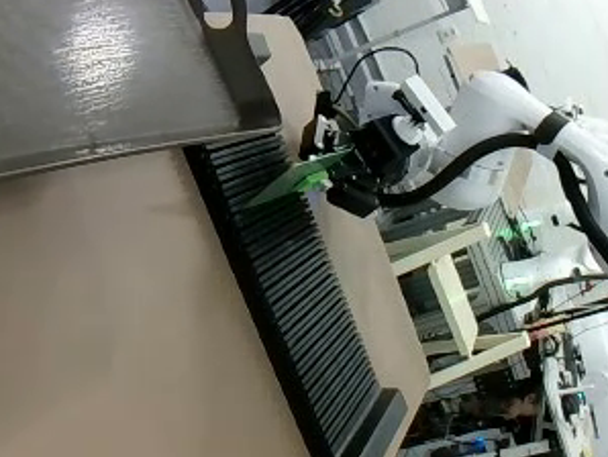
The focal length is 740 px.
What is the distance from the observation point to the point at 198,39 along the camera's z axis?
588mm

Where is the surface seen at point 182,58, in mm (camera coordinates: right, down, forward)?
(-93, -133, 558)

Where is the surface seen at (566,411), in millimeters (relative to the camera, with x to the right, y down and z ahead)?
(1011, 685, 2660)

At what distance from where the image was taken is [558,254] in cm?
263.7

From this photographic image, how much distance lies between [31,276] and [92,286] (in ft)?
0.19

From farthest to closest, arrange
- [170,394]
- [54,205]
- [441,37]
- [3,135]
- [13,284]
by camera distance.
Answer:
[441,37]
[170,394]
[54,205]
[13,284]
[3,135]

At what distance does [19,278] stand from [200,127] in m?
0.17

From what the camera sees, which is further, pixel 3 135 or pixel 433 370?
pixel 433 370

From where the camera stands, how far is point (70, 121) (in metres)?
0.42

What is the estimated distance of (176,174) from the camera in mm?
676

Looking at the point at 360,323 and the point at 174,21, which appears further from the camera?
the point at 360,323

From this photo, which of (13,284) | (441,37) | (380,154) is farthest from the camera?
(441,37)

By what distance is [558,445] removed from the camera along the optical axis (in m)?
2.67

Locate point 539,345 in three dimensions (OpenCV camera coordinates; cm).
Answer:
(85.4, 41.2, 256.0)

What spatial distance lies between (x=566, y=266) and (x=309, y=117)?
1.87 m

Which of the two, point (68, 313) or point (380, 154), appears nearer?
point (68, 313)

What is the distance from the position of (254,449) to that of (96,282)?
21.9 centimetres

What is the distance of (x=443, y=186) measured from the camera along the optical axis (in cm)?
87.0

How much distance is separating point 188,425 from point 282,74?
0.54m

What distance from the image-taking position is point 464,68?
2527mm

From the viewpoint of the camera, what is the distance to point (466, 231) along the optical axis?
226.2 centimetres

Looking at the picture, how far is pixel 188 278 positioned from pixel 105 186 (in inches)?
4.52

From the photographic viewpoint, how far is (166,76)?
52.7 cm
